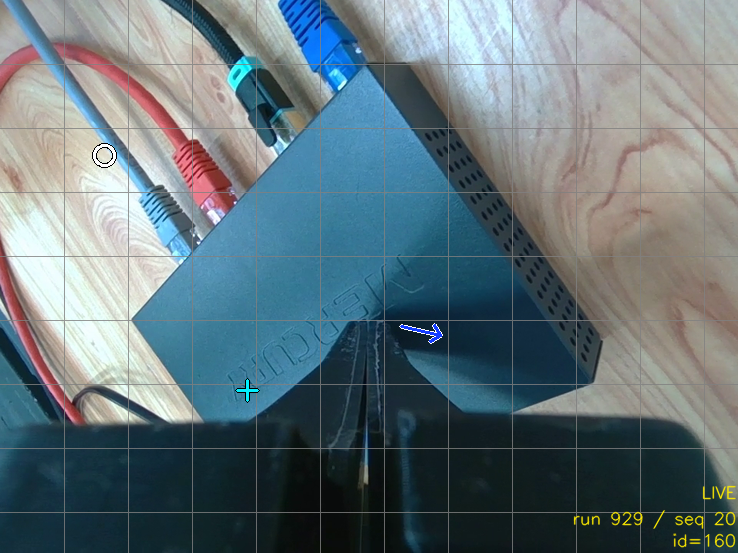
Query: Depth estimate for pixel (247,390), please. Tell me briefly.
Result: Close to 0.194 meters.
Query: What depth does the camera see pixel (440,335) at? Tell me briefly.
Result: Estimated at 0.141 meters.
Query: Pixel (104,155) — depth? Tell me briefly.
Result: Looks like 0.225 meters.
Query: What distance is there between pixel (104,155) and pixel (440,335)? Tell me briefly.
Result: Approximately 0.180 meters.
